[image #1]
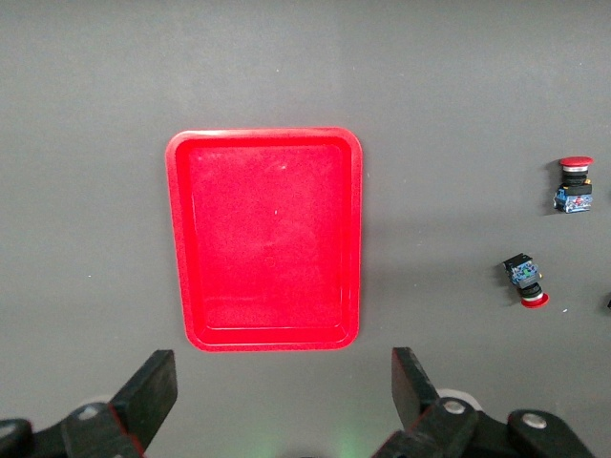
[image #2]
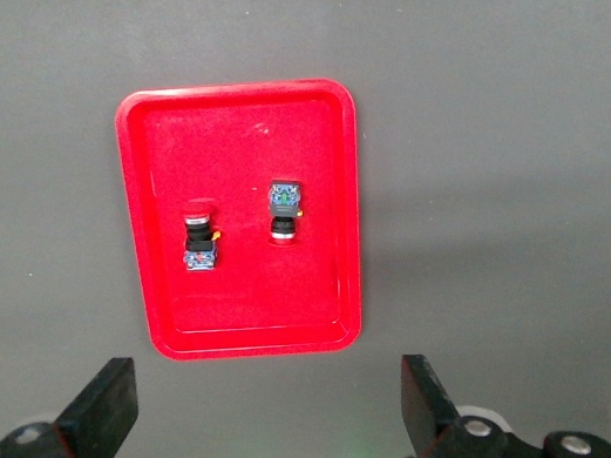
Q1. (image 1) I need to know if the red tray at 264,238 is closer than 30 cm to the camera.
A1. Nope.

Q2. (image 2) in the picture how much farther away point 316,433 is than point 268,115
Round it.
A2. 14 cm.

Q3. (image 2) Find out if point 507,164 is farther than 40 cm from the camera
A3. Yep.

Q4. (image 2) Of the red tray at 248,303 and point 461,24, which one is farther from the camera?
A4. The red tray at 248,303.

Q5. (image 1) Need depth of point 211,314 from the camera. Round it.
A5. 59 cm.

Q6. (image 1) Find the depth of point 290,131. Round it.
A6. 50 cm.

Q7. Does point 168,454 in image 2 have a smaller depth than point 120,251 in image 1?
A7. Nope.

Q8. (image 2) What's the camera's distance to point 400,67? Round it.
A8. 51 cm.

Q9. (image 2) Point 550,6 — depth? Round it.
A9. 50 cm.

